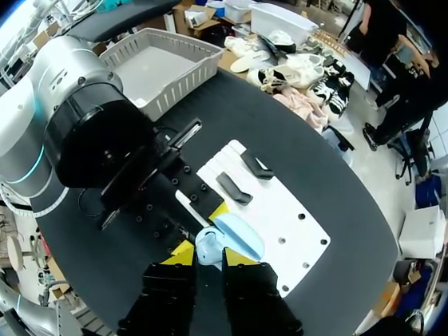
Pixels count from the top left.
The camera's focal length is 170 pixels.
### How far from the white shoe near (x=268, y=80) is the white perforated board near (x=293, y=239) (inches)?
25.0 inches.

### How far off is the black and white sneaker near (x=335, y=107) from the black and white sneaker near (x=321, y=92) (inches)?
3.8 inches.

